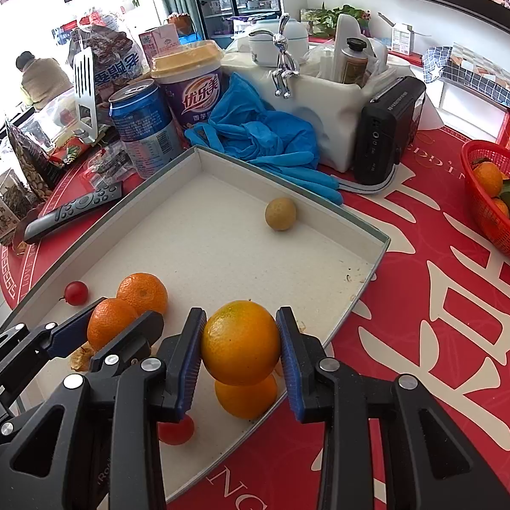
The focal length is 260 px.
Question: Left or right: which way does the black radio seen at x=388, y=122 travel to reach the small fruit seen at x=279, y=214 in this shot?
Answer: left

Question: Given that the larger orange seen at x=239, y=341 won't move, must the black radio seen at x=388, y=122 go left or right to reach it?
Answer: left

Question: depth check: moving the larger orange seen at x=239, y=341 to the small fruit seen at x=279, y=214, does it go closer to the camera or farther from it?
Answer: farther

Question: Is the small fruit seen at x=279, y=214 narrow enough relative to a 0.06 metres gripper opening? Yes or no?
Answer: yes

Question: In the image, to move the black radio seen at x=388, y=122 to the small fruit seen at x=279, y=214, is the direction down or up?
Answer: down

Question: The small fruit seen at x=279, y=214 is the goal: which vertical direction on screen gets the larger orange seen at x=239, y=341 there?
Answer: up

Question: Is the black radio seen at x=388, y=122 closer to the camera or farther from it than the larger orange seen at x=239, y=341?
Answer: farther

